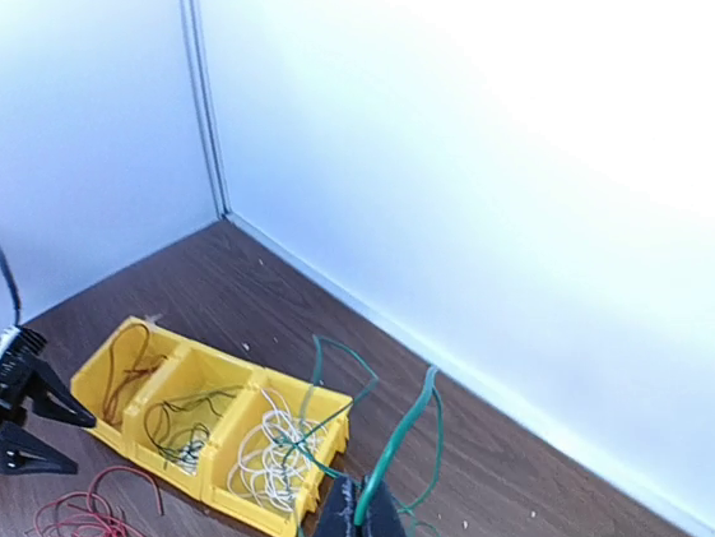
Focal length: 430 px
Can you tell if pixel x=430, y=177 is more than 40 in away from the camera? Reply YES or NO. NO.
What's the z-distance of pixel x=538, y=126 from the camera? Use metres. 0.380 m.
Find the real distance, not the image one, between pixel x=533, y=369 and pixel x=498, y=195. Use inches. 9.3 in.
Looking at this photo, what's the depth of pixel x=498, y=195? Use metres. 0.454 m.
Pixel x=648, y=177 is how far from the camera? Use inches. 12.6 in.
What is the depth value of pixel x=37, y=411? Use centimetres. 33.7 cm.
